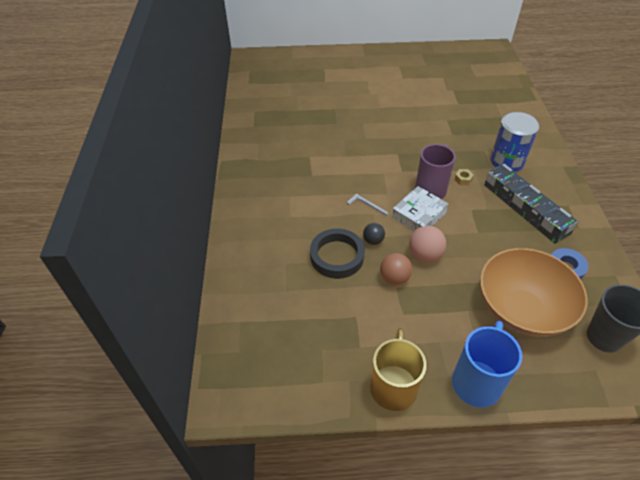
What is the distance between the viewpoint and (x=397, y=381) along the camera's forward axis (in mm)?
812

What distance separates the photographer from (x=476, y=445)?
162.6 cm

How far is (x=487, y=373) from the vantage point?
2.329 ft

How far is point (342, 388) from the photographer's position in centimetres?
81.0

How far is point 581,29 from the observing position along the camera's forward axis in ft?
10.77

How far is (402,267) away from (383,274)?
3.7 cm

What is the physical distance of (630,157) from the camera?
8.183ft

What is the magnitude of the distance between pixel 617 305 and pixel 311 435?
1.753ft

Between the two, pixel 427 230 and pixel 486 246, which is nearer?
pixel 427 230

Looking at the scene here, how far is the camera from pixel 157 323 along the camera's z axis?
0.65 metres

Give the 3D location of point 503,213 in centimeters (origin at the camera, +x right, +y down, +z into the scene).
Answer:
(37.1, -5.4, 104.7)

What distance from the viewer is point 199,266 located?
91.6 centimetres

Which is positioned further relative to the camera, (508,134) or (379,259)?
(508,134)

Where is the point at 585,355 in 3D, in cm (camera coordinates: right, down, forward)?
(43.1, 18.8, 84.2)

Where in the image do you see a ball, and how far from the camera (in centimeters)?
(396,269), 89.5 centimeters

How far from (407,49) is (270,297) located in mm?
896

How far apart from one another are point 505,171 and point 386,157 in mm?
255

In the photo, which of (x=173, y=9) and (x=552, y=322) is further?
(x=552, y=322)
